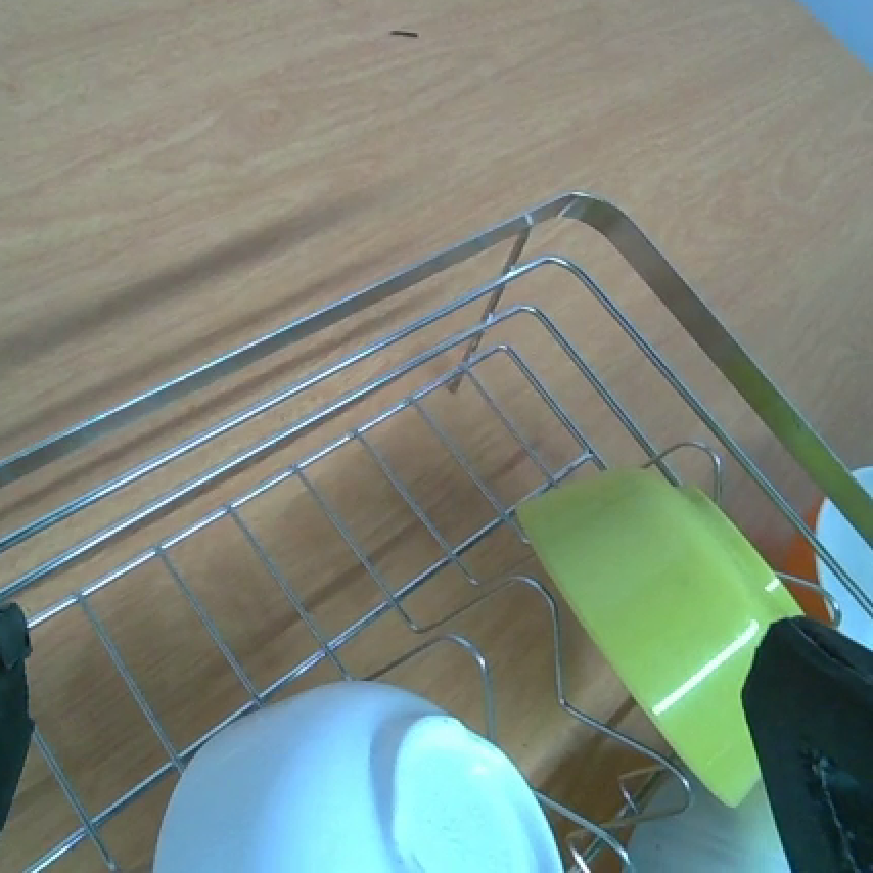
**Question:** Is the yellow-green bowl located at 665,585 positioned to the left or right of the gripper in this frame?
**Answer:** For the yellow-green bowl located at 665,585, it's right.

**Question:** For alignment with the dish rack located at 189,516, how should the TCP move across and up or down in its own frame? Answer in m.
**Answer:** Aligning the claw with the dish rack located at 189,516 in the gripper frame takes 0.08 metres to the left and 0.11 metres down.

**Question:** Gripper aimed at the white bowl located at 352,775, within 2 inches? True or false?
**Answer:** false

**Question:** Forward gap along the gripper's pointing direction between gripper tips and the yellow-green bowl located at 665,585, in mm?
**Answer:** Approx. 108 millimetres.

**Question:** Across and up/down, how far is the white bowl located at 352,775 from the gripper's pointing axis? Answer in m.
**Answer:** Move 0.01 metres to the left and 0.09 metres down.

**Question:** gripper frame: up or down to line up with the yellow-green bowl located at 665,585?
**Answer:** It's down in the gripper's frame.

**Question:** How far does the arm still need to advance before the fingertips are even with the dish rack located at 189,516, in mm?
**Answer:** The dish rack located at 189,516 is 186 millimetres ahead.

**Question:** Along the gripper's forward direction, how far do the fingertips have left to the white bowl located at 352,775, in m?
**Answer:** Close to 0.05 metres.

